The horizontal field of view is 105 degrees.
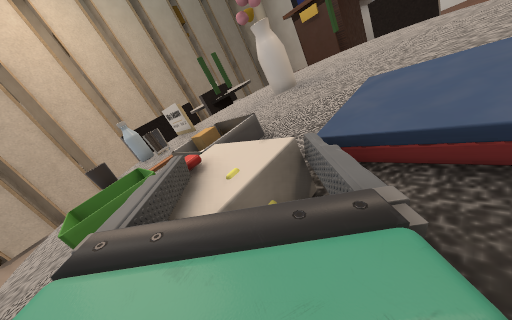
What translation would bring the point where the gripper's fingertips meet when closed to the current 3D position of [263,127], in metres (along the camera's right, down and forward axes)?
(0.027, -0.072, 0.272)

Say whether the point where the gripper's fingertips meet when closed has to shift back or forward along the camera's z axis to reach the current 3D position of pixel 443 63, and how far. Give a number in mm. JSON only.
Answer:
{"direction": "forward", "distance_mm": 37}

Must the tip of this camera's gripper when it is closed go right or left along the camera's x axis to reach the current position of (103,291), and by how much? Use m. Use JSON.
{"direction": "left", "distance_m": 0.030}

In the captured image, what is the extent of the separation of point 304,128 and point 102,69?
16.990 ft

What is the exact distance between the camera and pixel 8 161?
10.661ft

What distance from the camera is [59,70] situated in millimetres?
3612

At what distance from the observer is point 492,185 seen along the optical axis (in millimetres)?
120

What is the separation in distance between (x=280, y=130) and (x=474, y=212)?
0.296 meters

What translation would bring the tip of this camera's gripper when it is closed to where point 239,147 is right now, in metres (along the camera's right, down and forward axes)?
(-0.007, -0.010, 0.022)

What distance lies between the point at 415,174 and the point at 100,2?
5928mm

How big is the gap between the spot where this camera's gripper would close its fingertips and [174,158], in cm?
6.3

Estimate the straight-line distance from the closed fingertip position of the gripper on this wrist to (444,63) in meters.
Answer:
0.247

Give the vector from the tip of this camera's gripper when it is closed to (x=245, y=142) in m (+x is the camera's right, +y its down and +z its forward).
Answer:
(-0.001, -0.015, 0.027)

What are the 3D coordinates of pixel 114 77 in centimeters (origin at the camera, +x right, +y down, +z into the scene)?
(-295.7, -172.4, 413.5)

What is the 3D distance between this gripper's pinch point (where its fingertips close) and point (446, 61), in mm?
252

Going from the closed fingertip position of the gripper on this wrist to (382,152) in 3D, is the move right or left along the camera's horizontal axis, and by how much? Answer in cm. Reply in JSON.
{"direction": "right", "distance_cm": 12.1}

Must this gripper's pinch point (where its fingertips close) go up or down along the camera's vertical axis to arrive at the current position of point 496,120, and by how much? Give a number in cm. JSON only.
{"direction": "up", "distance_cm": 2.0}

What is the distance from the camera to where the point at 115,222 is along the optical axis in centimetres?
10.0

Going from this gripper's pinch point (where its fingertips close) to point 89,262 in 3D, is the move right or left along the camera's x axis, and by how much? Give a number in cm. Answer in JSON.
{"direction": "left", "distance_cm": 4.4}

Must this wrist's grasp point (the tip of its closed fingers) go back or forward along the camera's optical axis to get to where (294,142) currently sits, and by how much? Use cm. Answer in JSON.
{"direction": "back", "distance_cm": 2.1}
